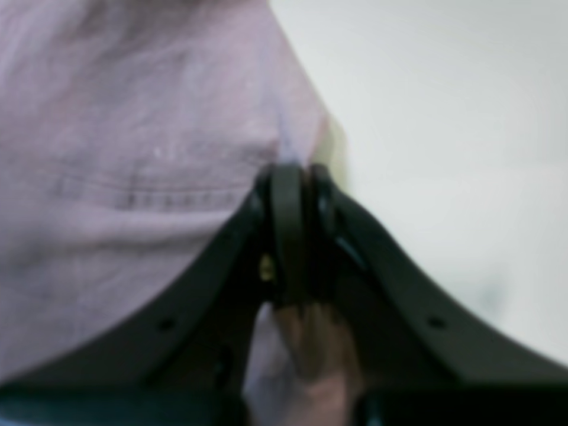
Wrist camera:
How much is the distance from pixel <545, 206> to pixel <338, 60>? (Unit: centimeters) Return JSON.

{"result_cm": 8.5}

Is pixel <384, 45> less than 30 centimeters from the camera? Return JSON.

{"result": true}

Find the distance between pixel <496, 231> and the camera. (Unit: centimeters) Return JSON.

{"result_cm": 10.0}

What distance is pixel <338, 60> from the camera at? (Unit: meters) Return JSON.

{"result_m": 0.114}

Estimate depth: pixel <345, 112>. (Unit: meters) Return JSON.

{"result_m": 0.113}

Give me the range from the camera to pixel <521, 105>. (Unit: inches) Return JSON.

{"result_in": 4.0}

